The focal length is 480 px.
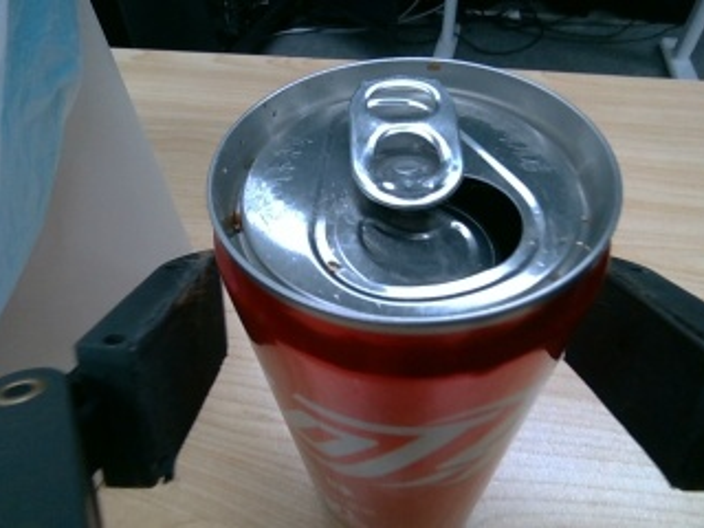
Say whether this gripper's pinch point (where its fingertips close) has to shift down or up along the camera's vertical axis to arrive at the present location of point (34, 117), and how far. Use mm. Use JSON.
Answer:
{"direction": "up", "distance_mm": 36}

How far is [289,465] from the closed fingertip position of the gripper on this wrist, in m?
0.104

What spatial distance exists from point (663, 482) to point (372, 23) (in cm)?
172.9

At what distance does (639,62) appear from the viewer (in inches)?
58.40

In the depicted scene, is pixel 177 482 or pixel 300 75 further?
pixel 300 75

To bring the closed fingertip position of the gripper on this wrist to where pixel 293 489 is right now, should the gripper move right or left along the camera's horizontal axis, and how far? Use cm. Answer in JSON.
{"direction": "left", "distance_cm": 3.1}

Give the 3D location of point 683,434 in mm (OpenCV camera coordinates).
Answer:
(48, 25, 69)

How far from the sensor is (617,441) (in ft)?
0.587

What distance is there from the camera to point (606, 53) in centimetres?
153.8

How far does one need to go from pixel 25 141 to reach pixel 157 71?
0.328m

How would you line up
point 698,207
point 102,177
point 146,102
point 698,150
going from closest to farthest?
point 102,177 → point 698,207 → point 698,150 → point 146,102

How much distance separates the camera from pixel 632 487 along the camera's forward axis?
0.553 ft

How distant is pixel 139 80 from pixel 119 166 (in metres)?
0.265

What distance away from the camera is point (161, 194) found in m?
0.180

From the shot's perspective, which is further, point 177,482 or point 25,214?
point 177,482

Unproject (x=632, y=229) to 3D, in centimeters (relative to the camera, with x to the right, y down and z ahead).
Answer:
(14.5, -1.8, 24.5)

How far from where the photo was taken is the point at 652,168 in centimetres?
27.4

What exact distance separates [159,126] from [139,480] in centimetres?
30.8

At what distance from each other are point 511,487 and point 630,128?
0.787 feet

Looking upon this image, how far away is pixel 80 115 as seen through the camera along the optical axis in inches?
5.31

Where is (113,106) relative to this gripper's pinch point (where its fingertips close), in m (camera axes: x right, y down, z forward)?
(-0.083, -0.055, 0.035)

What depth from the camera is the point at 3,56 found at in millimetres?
76

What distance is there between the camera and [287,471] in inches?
7.09

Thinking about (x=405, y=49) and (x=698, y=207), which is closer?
(x=698, y=207)

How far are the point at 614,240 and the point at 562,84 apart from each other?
14.7 cm

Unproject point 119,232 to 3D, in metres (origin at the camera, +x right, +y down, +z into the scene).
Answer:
(-0.077, -0.011, 0.158)

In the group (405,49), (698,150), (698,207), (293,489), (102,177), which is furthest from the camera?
(405,49)
